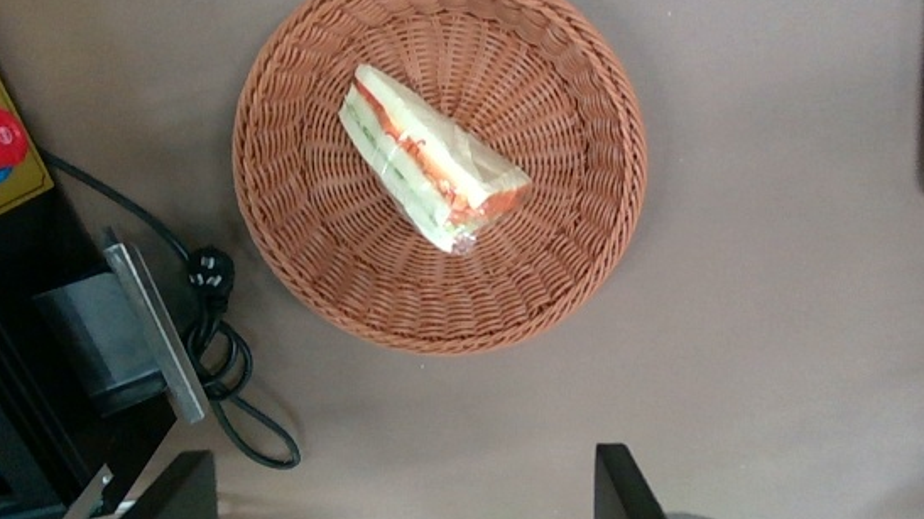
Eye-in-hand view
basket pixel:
(544, 73)
